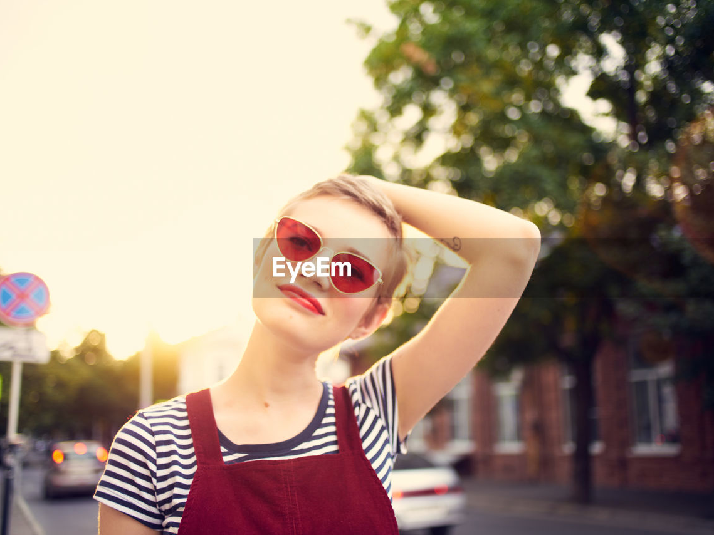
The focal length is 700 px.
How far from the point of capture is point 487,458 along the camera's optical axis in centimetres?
2527

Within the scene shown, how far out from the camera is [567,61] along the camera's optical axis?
1127cm

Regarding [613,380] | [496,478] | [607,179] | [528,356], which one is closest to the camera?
[607,179]

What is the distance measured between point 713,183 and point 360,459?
867cm

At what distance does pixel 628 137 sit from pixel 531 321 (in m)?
4.66

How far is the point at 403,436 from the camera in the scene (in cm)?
177

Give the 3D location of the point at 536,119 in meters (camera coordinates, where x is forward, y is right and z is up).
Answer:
(12.91, 3.32, 2.73)

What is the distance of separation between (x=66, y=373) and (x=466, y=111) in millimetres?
24657

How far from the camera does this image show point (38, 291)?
707cm

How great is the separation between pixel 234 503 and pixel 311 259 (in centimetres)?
52

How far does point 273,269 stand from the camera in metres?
1.51

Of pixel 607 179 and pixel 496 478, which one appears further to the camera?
pixel 496 478

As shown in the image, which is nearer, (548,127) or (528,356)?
(548,127)

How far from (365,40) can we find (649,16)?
1019 centimetres

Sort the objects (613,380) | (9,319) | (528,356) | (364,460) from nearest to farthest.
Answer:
1. (364,460)
2. (9,319)
3. (528,356)
4. (613,380)

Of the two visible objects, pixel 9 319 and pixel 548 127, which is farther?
pixel 548 127

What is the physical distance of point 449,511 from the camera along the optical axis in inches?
412

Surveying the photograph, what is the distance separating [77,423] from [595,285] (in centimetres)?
4584

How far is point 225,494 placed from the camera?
1.36 metres

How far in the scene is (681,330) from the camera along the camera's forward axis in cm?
1074

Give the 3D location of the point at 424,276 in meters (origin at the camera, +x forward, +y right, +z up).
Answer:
(1.97, 0.19, -0.03)

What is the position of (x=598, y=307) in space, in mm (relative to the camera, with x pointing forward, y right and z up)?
(14246, 4950, -827)

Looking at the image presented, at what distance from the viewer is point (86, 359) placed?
152 ft
